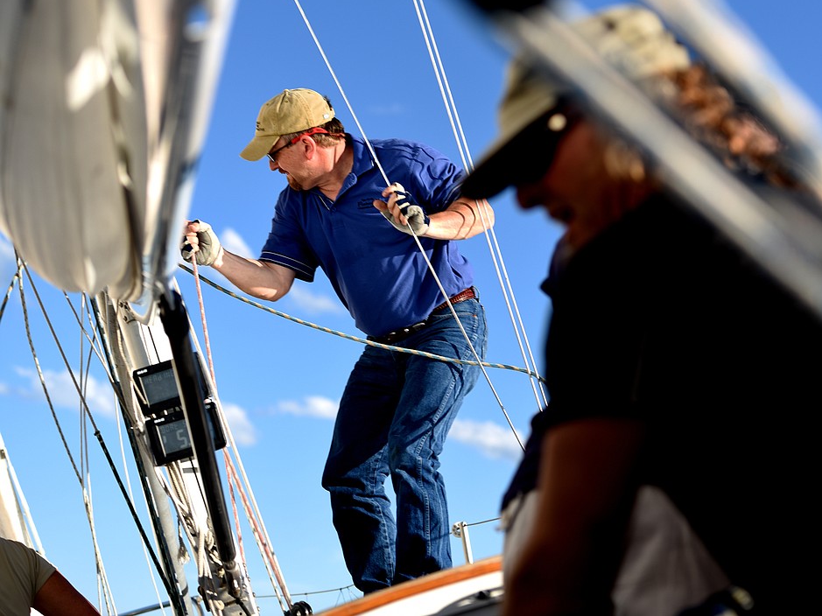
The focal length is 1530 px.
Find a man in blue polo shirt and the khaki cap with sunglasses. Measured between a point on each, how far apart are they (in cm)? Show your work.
Man in blue polo shirt: pixel (386, 301), depth ≈ 491.0 cm
Khaki cap with sunglasses: pixel (287, 119), depth ≈ 488.3 cm
Offset across the image ≈ 66.0 cm
Depth offset = 491.0 - 488.3 = 2.7 cm
Straight-line distance = sqrt(offset across the image^2 + depth offset^2) = sqrt(66.0^2 + 2.7^2) = 66.1 cm
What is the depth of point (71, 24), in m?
2.93
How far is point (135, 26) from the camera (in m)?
2.90
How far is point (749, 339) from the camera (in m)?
2.62
